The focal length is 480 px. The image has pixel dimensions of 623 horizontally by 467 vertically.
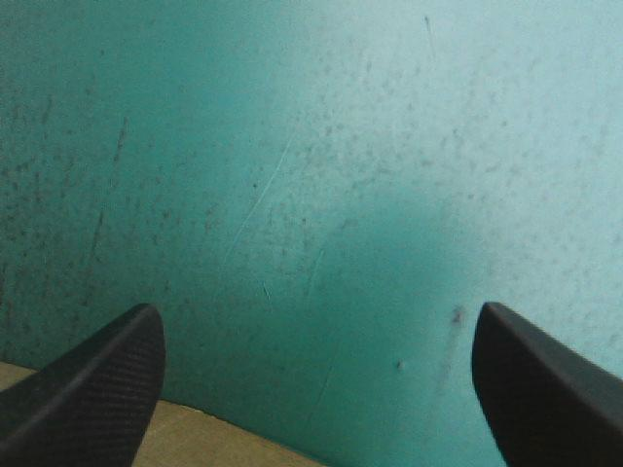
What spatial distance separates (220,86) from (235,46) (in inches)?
0.85

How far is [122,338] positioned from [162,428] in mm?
176

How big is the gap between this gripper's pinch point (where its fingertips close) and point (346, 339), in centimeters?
12.6

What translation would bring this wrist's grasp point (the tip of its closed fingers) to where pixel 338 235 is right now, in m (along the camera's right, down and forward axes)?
(0.013, -0.019, 0.120)

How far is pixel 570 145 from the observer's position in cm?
22.3

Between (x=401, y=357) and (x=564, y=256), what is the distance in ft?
0.295

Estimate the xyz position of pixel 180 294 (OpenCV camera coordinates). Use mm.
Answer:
(-70, 45, 259)

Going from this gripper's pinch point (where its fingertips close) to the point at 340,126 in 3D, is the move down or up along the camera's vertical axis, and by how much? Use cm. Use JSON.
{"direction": "up", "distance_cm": 7.4}

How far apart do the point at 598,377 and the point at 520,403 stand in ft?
0.061

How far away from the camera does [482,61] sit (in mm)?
229

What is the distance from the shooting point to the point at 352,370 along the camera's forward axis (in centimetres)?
24.3

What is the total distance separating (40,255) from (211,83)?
0.448ft

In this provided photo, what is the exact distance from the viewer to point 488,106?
8.99 inches

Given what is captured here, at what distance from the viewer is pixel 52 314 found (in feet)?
0.889

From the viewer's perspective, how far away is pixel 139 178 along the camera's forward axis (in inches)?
10.28

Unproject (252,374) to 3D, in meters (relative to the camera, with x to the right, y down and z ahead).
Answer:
(-0.030, 0.086, 0.253)

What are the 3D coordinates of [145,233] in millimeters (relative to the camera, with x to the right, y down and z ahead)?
(-89, 12, 261)

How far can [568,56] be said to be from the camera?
0.222 m

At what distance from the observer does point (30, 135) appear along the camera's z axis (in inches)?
10.66

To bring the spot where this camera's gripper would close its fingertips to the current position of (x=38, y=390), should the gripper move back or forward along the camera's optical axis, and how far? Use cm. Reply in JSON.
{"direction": "back", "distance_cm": 4.2}

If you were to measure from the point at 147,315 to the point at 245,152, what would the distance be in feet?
0.494

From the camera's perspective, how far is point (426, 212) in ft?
0.769
